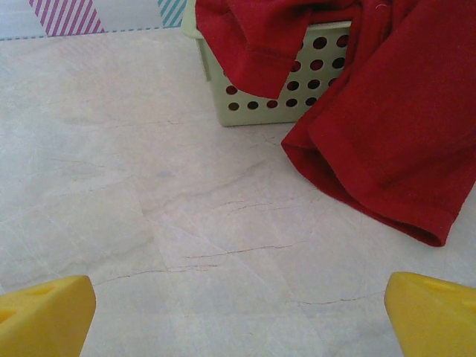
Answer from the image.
For the gripper to line itself up with the t-shirt at column 387, row 141, does it need to move left or right?
Options: left | right
=> right
Imagine someone sliding the perforated basket at column 242, row 115 over to the t-shirt at column 387, row 141. Right or left, in the image?
Options: right | left
=> right
Would a 1.4 inches advance along the gripper axis move the fingertips beyond the level of the t-shirt at column 387, row 141?
Options: No | Yes
=> No
